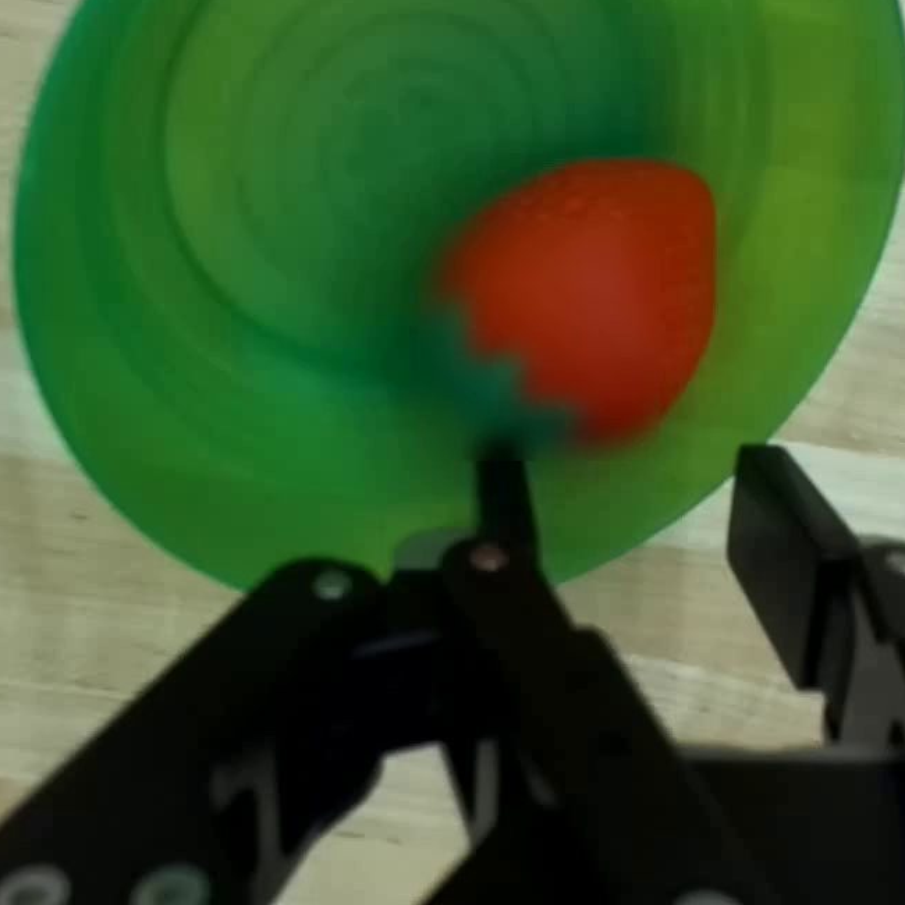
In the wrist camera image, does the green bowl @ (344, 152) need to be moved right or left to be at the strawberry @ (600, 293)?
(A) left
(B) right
(B)
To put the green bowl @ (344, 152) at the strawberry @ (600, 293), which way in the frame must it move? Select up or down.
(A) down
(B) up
(A)
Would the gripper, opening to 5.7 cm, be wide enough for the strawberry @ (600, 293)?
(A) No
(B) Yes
(B)
